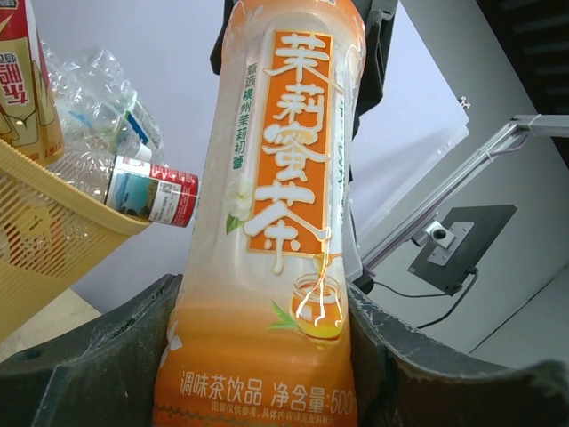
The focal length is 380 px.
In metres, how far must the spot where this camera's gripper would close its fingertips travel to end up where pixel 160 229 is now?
0.691

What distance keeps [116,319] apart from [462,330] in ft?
10.871

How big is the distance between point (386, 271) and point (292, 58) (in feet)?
7.727

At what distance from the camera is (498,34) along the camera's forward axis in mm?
2335

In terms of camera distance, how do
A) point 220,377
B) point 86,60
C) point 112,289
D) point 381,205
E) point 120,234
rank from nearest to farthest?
point 220,377 → point 120,234 → point 86,60 → point 112,289 → point 381,205

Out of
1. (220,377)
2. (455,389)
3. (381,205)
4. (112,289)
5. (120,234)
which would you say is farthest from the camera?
(381,205)

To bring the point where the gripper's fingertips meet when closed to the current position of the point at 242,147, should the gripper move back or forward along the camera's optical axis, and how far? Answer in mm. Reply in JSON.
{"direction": "back", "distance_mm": 30}

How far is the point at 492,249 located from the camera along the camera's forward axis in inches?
111.29

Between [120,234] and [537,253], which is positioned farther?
[537,253]

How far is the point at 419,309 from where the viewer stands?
2549 millimetres

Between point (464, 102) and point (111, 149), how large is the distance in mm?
884

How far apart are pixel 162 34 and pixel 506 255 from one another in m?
2.940

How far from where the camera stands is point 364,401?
8.8 centimetres

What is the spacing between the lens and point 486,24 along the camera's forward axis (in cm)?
231.2

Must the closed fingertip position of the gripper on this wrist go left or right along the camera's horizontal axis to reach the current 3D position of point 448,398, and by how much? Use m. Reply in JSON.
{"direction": "right", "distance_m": 0.032}

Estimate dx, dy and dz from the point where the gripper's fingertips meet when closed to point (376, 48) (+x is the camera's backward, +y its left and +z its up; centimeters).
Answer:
(-12.0, -7.5, 14.0)

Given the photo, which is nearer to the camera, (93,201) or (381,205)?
(93,201)

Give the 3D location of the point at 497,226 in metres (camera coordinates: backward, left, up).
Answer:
(-0.727, -0.401, -0.024)

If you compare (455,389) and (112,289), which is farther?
(112,289)

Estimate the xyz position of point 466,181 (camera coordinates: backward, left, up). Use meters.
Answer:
(-0.852, -0.401, 0.070)

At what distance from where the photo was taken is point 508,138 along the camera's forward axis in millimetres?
847

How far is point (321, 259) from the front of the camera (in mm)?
104

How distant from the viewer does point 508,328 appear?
298.6cm

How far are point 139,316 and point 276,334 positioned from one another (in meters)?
0.035

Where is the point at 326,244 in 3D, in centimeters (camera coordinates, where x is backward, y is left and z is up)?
(-10.6, -1.2, -0.8)

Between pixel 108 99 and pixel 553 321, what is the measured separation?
330.3 cm

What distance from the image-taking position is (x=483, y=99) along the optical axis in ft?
7.984
